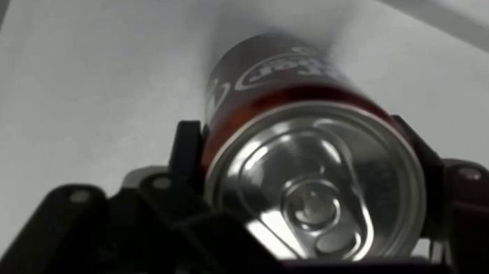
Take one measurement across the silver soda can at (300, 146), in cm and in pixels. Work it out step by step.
Real size ≈ 5.5 cm
Edge pixels: (205, 144), (412, 149)
Apparent size = √((412 − 205)² + (149 − 144)²) = 207 px
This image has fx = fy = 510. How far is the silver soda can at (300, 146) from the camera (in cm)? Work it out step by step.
Distance from the camera = focal length × real size ÷ apparent size = 510 × 5.5 ÷ 207 = 13.6 cm
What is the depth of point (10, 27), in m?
0.223
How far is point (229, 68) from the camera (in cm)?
19.6
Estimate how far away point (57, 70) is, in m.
0.230
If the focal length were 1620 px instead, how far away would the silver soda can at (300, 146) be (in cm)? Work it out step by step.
Distance from the camera = focal length × real size ÷ apparent size = 1620 × 5.5 ÷ 207 = 43.0 cm
